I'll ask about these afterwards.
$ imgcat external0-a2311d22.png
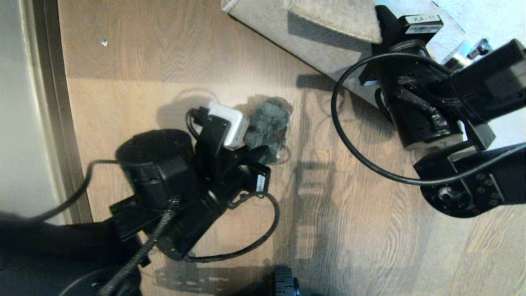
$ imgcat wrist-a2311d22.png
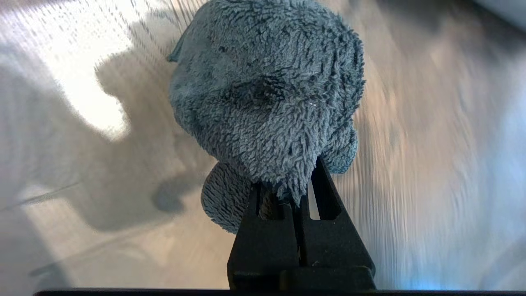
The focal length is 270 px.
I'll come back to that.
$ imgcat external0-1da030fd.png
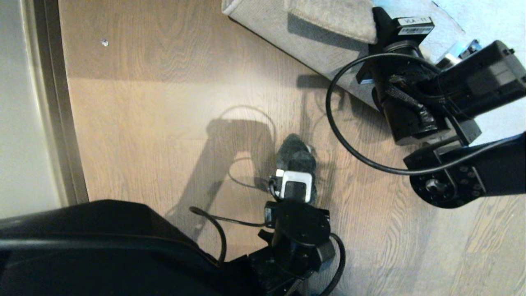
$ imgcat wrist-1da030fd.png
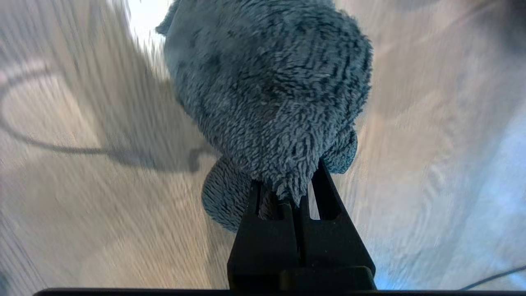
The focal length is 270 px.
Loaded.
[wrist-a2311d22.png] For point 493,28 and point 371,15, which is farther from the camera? point 493,28
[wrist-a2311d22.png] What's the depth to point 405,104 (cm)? 34.0 cm
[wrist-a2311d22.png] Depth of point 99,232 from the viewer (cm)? 27.5 cm
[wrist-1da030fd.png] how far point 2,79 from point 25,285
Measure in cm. 23.4 cm
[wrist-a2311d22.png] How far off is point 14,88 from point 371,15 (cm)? 33.9 cm
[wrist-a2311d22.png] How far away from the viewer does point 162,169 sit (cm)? 28.4 cm
